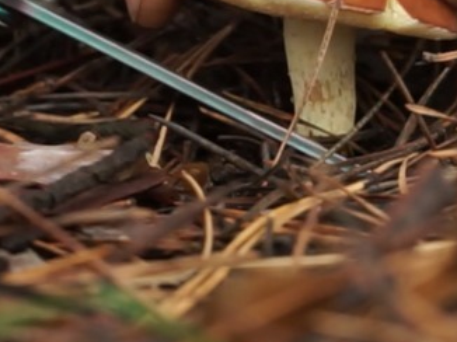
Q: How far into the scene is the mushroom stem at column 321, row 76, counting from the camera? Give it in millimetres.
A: 290 mm.
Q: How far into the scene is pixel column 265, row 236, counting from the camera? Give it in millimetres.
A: 240 mm.
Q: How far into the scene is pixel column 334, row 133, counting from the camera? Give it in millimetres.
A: 290 mm.
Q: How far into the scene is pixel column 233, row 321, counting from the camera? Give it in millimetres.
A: 201 mm.
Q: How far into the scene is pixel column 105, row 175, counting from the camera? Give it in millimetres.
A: 257 mm.
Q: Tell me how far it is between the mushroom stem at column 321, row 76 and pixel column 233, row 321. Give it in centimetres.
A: 9.5 cm.
